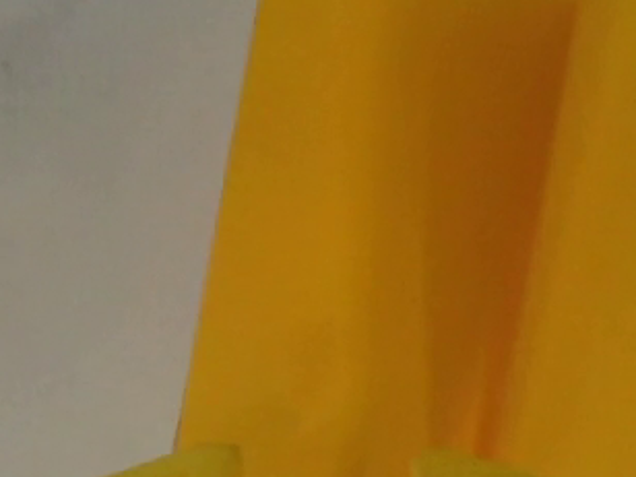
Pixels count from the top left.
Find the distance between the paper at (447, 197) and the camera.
0.155m
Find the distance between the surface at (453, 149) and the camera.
0.152m
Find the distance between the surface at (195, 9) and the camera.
0.104m
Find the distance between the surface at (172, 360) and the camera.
0.121m
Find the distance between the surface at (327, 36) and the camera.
0.122m
